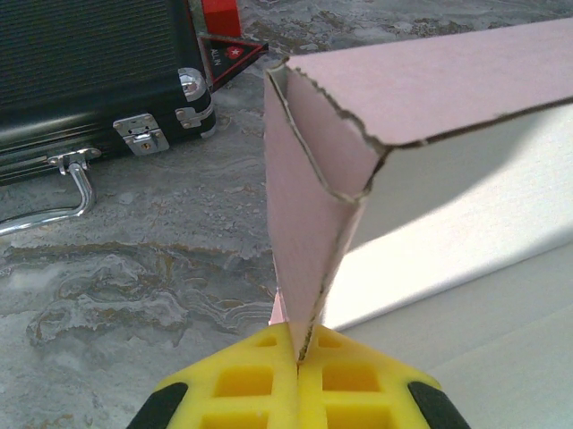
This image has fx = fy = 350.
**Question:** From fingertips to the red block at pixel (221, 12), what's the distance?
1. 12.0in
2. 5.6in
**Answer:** 1. 12.0in

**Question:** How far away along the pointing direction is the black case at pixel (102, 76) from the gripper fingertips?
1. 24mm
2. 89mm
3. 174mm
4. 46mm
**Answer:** 3. 174mm

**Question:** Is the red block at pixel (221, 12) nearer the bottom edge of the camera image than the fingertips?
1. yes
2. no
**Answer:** 2. no

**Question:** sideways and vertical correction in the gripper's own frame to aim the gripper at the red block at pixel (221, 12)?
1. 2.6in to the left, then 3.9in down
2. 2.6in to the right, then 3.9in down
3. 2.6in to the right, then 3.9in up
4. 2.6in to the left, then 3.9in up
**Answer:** 4. 2.6in to the left, then 3.9in up

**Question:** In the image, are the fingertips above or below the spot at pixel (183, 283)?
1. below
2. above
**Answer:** 1. below

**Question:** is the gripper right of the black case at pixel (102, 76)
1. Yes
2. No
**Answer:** 1. Yes

